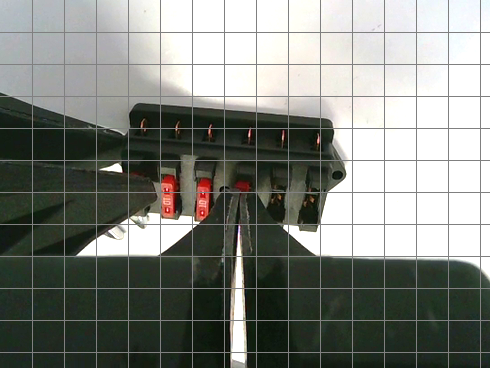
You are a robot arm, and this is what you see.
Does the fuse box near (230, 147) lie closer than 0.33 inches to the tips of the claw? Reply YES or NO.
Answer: NO
